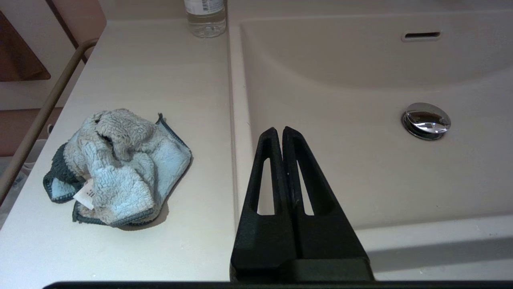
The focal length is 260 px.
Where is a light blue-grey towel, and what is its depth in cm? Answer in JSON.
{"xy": [116, 166], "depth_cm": 23.5}
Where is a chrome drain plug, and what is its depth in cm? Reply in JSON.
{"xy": [426, 120], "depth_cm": 38.5}
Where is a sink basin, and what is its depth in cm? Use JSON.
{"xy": [341, 161], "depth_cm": 33.8}
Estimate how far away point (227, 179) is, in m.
0.284
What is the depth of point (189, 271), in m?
0.224
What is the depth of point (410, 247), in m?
0.176
